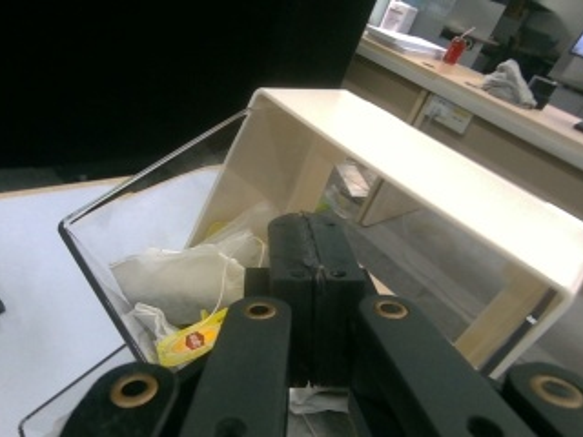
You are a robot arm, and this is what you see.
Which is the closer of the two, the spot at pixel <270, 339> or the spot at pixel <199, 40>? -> spot at pixel <270, 339>
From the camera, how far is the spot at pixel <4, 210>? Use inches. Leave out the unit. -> 15.6
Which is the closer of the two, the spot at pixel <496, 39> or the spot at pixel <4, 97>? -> spot at pixel <4, 97>
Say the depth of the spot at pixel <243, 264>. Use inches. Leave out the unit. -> 6.5
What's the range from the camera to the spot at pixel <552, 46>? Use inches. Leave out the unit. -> 136.6
